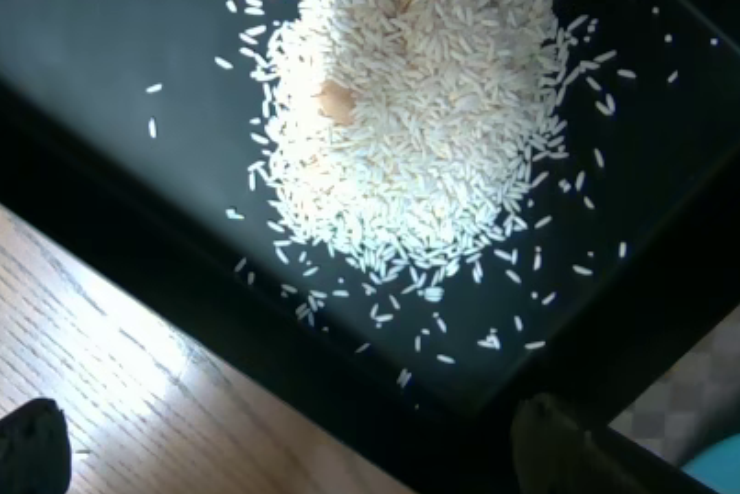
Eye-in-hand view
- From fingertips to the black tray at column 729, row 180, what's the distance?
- 0.189 meters.
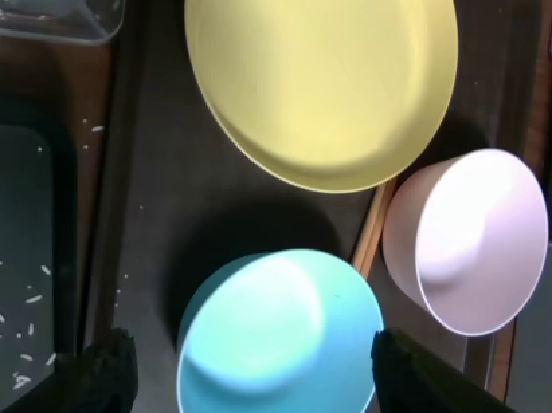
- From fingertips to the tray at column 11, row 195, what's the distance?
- 0.166 meters.
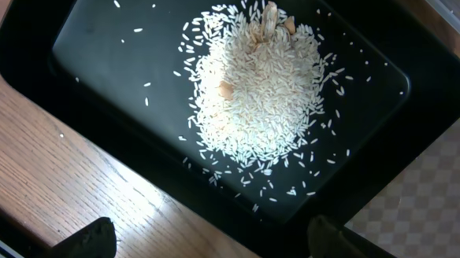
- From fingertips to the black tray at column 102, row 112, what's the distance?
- 0.157 meters.
